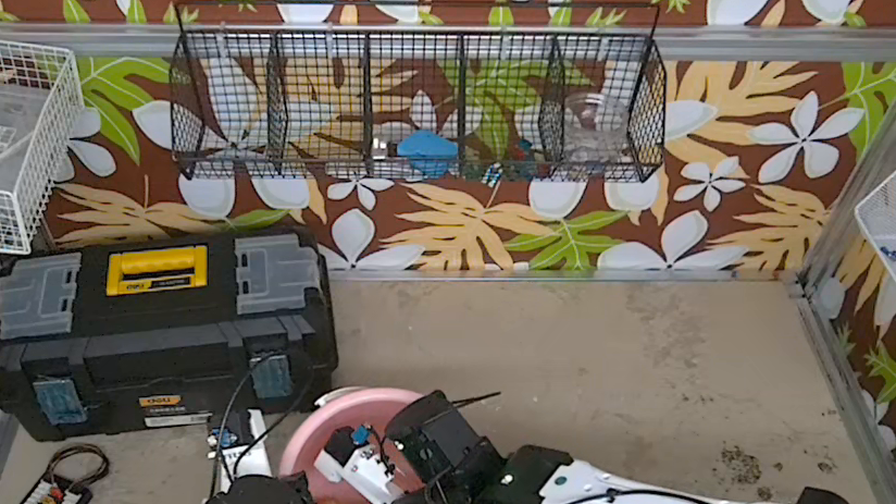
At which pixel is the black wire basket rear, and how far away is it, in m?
(371, 88), 0.989 m
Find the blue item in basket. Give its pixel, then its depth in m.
(427, 151), 0.962 m
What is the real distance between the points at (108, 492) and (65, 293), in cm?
25.3
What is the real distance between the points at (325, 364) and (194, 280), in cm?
19.2
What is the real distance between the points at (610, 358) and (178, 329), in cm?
59.9
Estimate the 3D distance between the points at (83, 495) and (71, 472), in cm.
4.0
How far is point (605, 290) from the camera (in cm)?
122.9
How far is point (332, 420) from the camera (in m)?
0.780
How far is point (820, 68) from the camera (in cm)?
100.1
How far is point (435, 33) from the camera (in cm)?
93.5
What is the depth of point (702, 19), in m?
0.948
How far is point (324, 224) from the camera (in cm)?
119.9
